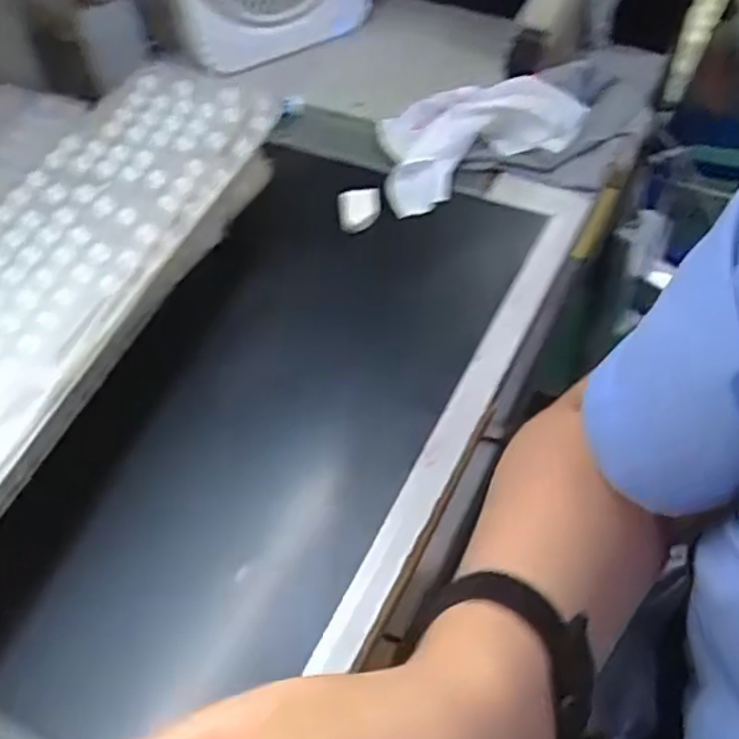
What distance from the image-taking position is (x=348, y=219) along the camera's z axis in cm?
61.2

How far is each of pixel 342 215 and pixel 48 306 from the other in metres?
0.259

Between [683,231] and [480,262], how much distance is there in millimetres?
624

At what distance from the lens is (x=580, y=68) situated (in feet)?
2.375

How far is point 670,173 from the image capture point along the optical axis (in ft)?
3.489

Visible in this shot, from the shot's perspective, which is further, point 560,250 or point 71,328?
point 560,250

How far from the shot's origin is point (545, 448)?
15.52 inches

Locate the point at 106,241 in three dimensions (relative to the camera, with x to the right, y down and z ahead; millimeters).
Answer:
(-166, -81, 474)

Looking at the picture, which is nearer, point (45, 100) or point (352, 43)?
point (45, 100)

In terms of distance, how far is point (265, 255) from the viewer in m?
0.600

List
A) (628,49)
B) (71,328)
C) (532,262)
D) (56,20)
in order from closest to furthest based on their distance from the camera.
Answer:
(71,328) < (532,262) < (56,20) < (628,49)

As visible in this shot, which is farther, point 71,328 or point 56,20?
point 56,20

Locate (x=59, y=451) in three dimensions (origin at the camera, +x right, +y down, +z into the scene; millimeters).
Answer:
(-205, 54, 497)

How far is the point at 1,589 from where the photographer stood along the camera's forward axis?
509mm

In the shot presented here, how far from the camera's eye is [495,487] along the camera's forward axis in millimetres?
388

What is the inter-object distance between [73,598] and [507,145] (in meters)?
0.509

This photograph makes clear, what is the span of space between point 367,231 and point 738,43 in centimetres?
114.4

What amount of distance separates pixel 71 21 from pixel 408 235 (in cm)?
40.0

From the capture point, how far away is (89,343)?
0.440m

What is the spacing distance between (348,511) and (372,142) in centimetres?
34.4

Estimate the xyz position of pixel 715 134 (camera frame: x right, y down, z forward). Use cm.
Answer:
(67.5, -45.7, 146.4)

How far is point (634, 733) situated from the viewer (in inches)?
16.12

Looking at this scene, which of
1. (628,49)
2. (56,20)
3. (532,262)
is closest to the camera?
(532,262)
